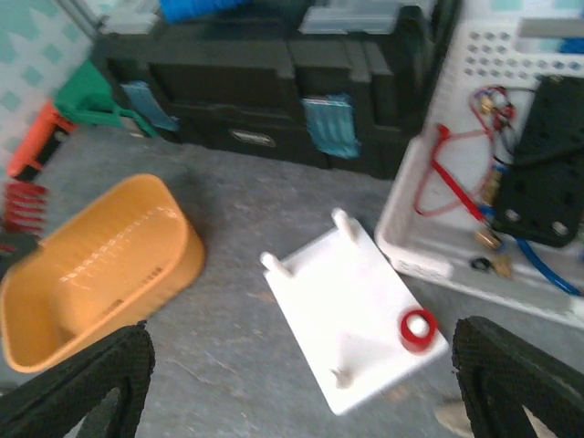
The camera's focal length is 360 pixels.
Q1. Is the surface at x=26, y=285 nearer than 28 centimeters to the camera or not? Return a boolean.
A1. false

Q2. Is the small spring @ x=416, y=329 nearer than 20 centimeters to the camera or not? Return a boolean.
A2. false

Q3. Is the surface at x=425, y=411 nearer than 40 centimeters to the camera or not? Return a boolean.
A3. true

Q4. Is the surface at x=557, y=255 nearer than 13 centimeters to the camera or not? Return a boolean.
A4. false

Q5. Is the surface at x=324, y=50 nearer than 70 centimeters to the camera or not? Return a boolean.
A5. true

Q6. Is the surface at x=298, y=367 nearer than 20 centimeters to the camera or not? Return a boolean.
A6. false

